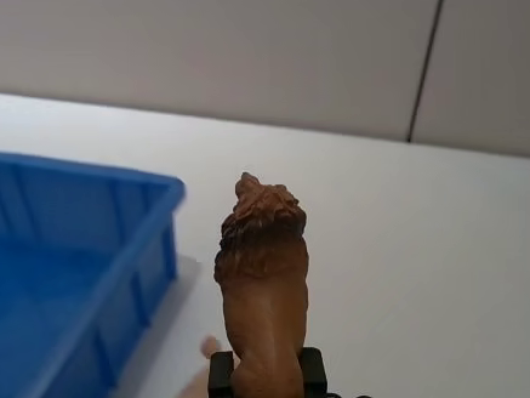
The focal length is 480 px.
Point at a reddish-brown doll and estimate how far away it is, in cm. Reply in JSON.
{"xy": [261, 303], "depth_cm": 15.9}
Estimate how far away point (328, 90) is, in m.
0.528
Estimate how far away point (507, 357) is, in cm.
29.8
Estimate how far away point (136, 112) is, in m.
0.585
